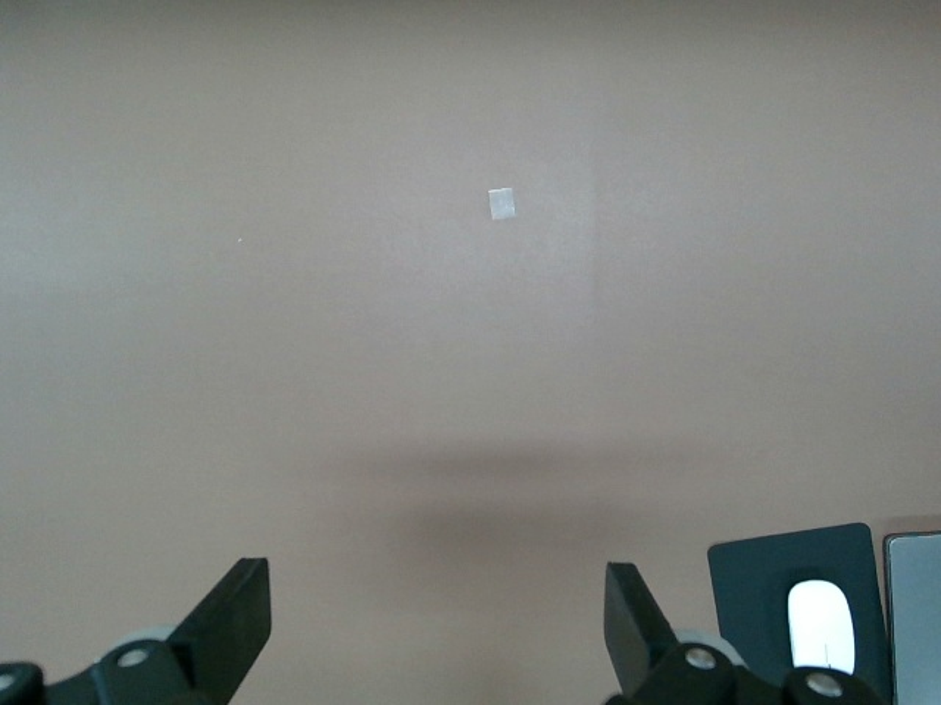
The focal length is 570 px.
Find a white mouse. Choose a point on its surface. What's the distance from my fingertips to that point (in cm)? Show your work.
Where the fingertips would meet: pixel (439, 574), depth: about 16.4 cm
White mouse: pixel (822, 627), depth: about 56.1 cm
Forward = object depth - fingertip depth = 56.1 - 16.4 = 39.7 cm
Right of the fingertips: about 35.6 cm
Down from the fingertips: about 20.6 cm
Total distance = sqrt(forward^2 + right^2 + down^2) = sqrt(39.7^2 + 35.6^2 + 20.6^2) = 57.2 cm
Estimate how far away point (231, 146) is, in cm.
59.1
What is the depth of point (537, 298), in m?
0.578
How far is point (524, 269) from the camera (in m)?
0.577
